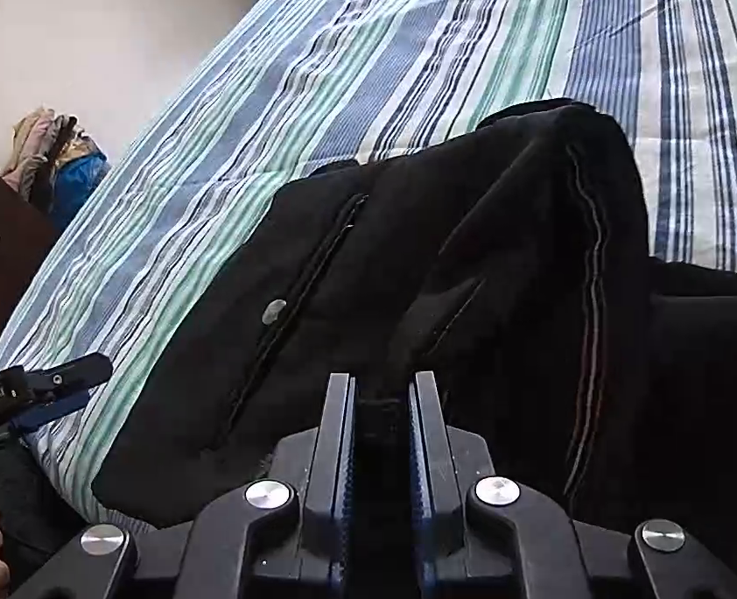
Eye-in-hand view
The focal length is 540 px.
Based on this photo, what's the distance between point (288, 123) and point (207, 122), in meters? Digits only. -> 0.187
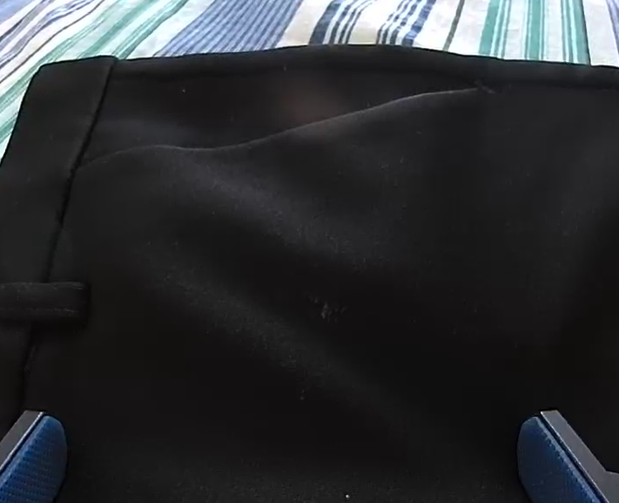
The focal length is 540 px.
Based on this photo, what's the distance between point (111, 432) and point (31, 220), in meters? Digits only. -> 0.070
